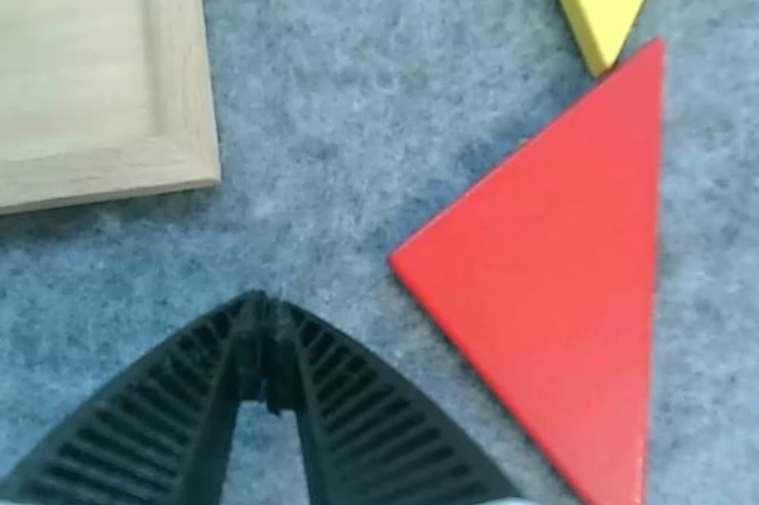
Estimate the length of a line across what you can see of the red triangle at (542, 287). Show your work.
Actual span ≈ 4.3 cm
Opposite edges: (404, 281), (651, 293)
Span in the image = √((651 - 404)² + (293 - 281)²) = 247 px
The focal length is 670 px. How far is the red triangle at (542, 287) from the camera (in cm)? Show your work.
Distance = focal length · actual span / span in the image = 670 · 4.3 / 247 = 11.7 cm
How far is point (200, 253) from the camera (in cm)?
13.2
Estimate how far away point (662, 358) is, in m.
0.125
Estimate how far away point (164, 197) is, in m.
0.134
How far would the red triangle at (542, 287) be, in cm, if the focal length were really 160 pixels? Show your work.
Distance = focal length · actual span / span in the image = 160 · 4.3 / 247 = 2.8 cm
